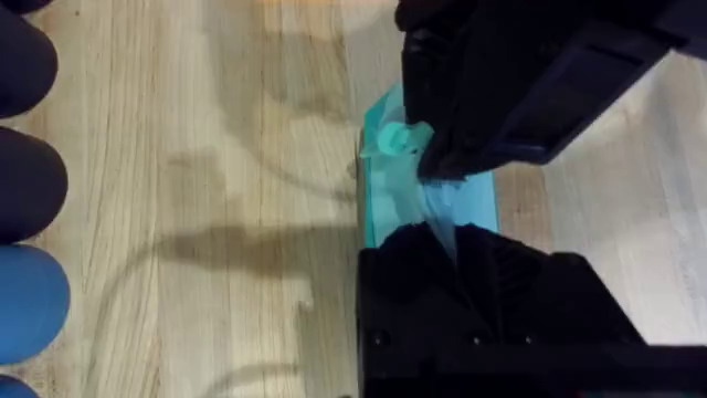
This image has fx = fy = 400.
Estimate how far from the lens the fabric at (425,205) is. I need it in centimetres. Roughly is fine. Answer: 20
Tell me the distance from the viewpoint to the point at (425,161). I need it in centimetres. Roughly is fine. Answer: 20
From where this photo was taken, how far away is the point at (671,291), in centimetres? Roughly is fine. Answer: 29
How far does the point at (83,101) lie from the point of view of this shot, in centimetres? Roughly is fine. Answer: 28
Give an estimate of the distance between the point at (164,61) and the fabric at (425,205). I need it in centimetres. Roughly is fine. Answer: 22
What's the z-distance of the point at (164,61) from the camera, in centimetres? Roughly is fine. Answer: 29
Given 47 centimeters, is the point at (544,219) nearer the camera than that? Answer: yes
Guess how far the point at (86,30) is from the lens. I need it in centimetres. Roughly is fine. Answer: 29
